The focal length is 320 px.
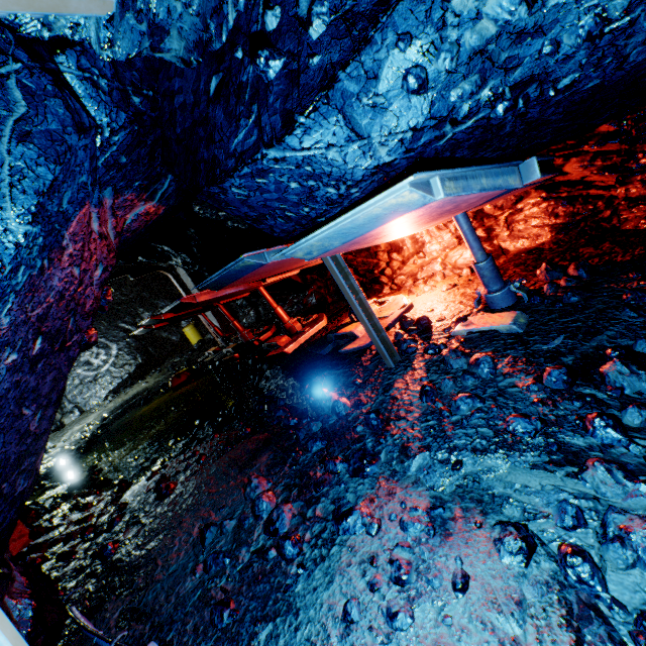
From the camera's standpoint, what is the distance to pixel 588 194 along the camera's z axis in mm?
5020

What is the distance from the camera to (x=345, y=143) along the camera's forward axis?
6.08ft

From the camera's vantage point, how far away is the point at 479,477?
2.51 metres

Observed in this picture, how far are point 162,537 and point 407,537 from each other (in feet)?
9.79

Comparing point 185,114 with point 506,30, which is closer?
point 506,30

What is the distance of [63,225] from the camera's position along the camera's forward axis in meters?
1.90

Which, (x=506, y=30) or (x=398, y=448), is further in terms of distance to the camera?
(x=398, y=448)

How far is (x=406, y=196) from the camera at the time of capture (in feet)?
7.15

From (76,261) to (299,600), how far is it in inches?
110

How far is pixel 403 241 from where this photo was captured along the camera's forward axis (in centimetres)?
727

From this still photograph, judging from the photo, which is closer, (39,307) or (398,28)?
(398,28)

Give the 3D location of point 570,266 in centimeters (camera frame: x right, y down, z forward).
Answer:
(317, -72, 414)

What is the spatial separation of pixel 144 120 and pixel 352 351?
416 centimetres

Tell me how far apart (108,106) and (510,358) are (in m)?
3.98

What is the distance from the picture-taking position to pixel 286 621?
2162 mm

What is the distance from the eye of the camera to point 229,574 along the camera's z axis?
2760mm

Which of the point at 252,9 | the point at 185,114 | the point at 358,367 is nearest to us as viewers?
the point at 252,9

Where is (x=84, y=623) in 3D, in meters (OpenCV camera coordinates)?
(-2.23, 2.81, 3.02)

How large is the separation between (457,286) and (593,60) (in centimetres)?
444

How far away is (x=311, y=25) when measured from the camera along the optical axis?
4.82 ft

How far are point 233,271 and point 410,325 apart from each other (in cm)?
286

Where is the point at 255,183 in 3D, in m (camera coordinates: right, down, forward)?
(-0.46, -0.95, 2.21)

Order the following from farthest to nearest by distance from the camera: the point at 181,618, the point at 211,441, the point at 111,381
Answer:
1. the point at 111,381
2. the point at 211,441
3. the point at 181,618
